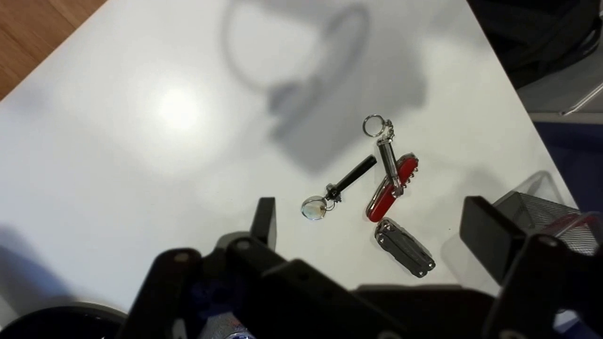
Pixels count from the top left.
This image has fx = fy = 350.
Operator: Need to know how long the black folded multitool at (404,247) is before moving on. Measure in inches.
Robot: I make the black folded multitool at (404,247) about 3.7 in.
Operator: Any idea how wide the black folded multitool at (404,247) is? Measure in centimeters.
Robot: Best guess: 3.5 cm.
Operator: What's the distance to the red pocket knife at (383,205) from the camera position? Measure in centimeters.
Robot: Estimated at 41.9 cm.
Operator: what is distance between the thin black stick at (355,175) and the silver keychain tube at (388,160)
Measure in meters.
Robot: I'd say 0.042 m.
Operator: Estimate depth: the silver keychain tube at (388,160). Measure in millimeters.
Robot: Looks like 403 mm.
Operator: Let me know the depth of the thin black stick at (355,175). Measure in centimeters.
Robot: About 41.1 cm.
